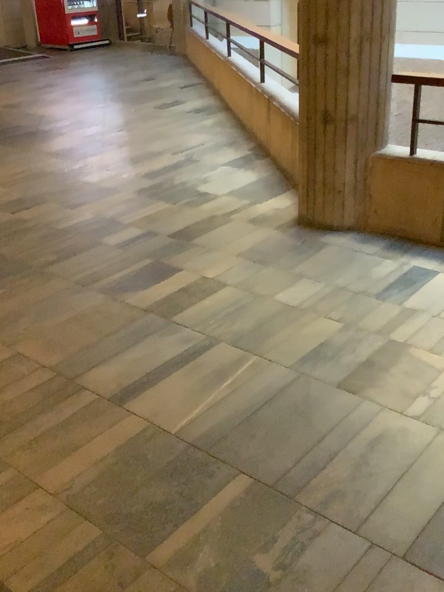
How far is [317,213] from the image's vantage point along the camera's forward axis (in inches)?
164

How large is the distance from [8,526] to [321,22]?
9.48 ft

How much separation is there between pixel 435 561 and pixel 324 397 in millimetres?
827

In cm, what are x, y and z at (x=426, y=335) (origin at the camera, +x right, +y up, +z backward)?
(90, -17, -308)

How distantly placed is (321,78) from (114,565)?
9.08 feet

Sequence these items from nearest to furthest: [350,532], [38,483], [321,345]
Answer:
[350,532], [38,483], [321,345]

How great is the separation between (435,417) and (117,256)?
6.95ft

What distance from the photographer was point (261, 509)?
2203mm

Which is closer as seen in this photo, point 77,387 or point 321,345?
point 77,387

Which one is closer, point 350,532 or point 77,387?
point 350,532

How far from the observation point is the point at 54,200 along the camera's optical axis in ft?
16.1

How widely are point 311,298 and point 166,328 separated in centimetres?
73

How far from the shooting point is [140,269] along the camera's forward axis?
385 centimetres

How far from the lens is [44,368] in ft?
9.82

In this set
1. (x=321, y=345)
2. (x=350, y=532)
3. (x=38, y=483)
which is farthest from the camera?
(x=321, y=345)

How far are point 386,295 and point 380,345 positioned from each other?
0.47 m

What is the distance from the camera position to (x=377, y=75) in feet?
12.9

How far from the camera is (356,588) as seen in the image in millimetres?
1922

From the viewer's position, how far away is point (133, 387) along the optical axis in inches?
111

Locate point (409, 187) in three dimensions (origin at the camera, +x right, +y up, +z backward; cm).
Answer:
(108, 62, -398)

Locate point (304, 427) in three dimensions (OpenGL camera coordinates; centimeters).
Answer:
(30, -47, -255)

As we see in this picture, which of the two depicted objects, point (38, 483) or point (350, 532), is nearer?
point (350, 532)

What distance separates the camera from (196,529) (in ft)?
7.02
